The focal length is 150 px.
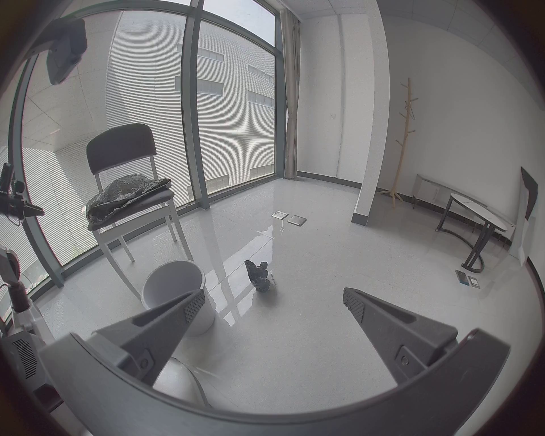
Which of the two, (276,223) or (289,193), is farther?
(289,193)

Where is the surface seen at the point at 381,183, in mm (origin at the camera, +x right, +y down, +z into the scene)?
(1633, -523, 1863)

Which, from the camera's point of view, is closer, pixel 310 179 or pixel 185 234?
pixel 185 234

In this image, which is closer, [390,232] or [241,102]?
[390,232]

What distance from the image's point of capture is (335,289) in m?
0.648

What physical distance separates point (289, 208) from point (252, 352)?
1189 millimetres

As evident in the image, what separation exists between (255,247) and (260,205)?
2.077 ft

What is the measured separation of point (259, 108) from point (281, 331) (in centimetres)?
234.8

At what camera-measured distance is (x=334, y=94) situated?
5.561ft

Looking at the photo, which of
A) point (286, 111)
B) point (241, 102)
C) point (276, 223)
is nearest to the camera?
point (276, 223)

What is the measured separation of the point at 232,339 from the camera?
17.67 inches

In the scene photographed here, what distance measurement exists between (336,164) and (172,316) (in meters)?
2.555

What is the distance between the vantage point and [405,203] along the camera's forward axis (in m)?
1.650

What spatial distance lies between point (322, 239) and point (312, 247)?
0.406ft

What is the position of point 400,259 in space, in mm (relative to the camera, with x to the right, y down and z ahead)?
(872, 278, 781)

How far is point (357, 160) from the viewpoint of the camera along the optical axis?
6.452 ft

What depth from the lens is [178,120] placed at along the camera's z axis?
1029 millimetres

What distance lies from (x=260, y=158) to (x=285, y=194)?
78.0 cm

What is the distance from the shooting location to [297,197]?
1678 millimetres

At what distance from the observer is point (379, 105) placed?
0.731 metres

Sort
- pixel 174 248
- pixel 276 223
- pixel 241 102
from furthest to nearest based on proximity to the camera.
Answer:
pixel 241 102
pixel 276 223
pixel 174 248

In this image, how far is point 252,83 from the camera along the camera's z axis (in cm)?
148.4

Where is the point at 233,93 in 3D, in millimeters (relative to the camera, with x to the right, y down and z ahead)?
(-443, -1427, 1347)
